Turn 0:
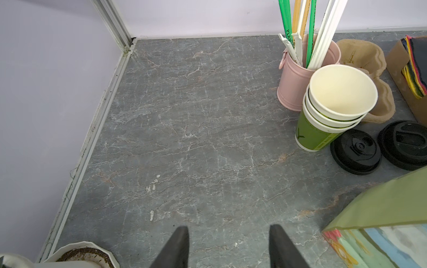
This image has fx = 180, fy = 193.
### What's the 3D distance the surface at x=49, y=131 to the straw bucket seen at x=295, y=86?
I get 52.4 centimeters.

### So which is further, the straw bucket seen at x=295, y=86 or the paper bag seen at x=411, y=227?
I think the straw bucket.

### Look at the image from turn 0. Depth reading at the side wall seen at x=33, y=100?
38.2 centimeters or so.

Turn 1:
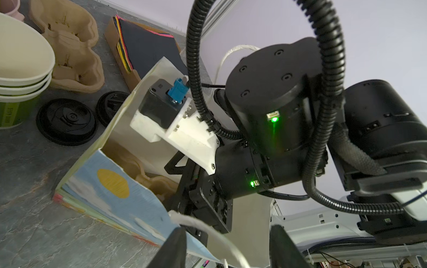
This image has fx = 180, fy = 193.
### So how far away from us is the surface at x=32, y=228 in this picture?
About 28.1 centimeters.

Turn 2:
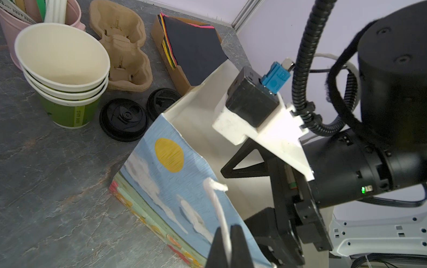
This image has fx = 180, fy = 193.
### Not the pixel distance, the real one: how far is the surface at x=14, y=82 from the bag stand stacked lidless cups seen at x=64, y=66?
Estimated: 11.0 centimeters.

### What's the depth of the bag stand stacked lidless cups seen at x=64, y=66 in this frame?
Somewhere near 28.5 centimeters.

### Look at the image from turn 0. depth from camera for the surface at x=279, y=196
Maybe 33.0 centimeters.

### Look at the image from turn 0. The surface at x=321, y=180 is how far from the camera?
Maybe 33.2 centimeters.

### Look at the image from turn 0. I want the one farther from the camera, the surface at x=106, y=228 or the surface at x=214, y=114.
The surface at x=214, y=114, I'd say.

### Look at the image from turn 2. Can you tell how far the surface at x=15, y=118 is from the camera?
Depth: 30.4 centimeters.

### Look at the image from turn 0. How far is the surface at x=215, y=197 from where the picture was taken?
Around 34.6 centimeters.

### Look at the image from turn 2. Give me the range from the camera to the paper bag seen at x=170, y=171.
Roughly 17.4 centimeters.

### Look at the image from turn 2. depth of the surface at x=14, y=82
Estimated at 31.9 centimeters.

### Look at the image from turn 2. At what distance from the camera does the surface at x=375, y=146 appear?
I'd estimate 13.2 centimeters.

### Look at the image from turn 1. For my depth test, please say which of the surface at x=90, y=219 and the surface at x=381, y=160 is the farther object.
the surface at x=90, y=219

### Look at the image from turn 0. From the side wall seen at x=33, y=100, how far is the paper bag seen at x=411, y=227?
Close to 58.3 centimeters.

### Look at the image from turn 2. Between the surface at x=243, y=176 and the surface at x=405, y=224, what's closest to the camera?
It's the surface at x=243, y=176.

